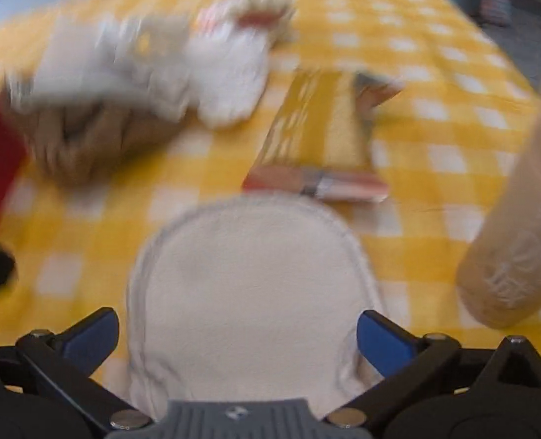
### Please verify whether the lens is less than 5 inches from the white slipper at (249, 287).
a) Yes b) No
b

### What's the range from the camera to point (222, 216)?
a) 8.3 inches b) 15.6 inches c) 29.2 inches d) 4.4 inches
a

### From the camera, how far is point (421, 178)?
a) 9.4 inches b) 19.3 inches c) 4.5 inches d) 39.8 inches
a

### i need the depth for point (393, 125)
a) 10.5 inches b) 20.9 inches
a

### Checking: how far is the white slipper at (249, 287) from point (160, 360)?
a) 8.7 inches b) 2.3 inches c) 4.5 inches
b

